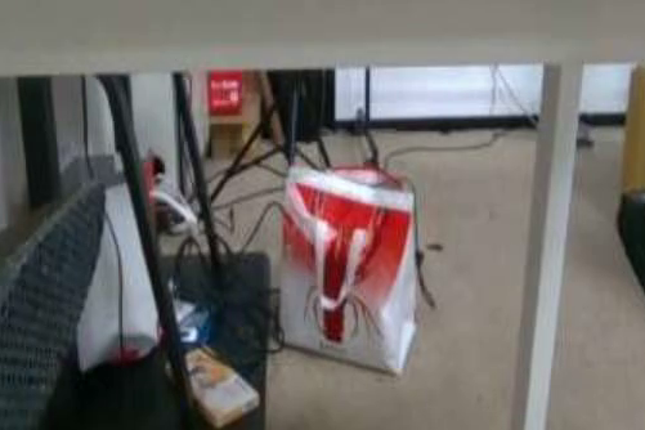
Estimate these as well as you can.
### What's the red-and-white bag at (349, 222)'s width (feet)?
1.0 feet

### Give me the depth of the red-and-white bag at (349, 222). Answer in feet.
4.4 feet

